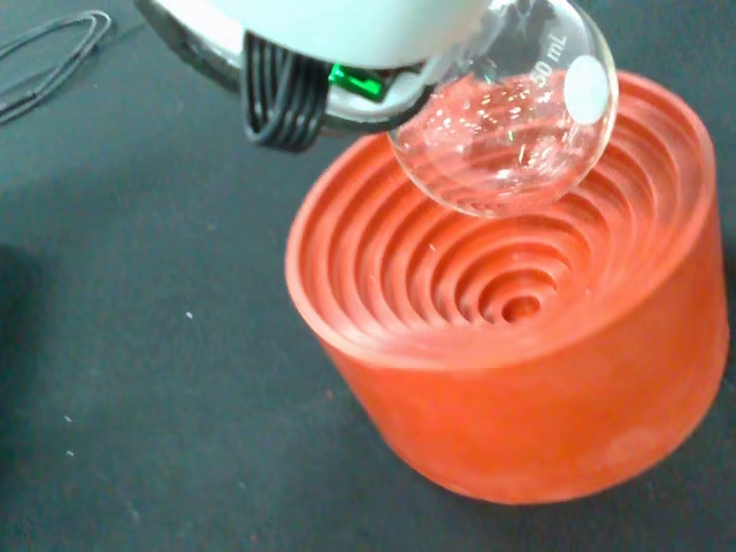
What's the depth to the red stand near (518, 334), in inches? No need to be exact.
5in
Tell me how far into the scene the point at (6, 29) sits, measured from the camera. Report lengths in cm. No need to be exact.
61cm
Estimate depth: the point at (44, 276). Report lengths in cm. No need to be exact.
30cm
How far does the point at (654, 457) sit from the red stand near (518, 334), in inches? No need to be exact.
2in
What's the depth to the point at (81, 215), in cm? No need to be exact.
33cm
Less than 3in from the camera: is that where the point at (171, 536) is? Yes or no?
no
